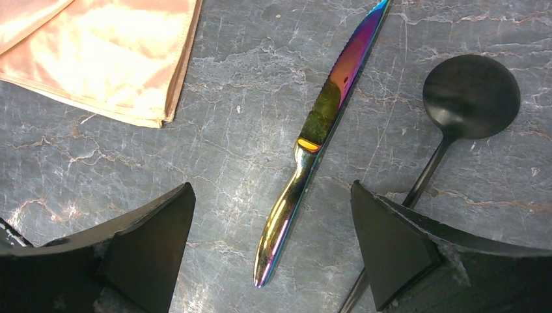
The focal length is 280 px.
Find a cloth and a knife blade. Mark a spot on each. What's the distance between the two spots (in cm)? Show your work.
Cloth: at (94, 52), depth: about 26.6 cm
Knife blade: at (328, 107), depth: about 19.2 cm
Gap in the image plane: about 21.9 cm
Depth gap = 26.6 - 19.2 = 7.4 cm
Distance = sqrt(gap in the image plane^2 + depth gap^2) = sqrt(21.9^2 + 7.4^2) = 23.1 cm
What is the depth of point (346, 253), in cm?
19.2
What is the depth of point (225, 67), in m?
0.221
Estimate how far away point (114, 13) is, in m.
0.257
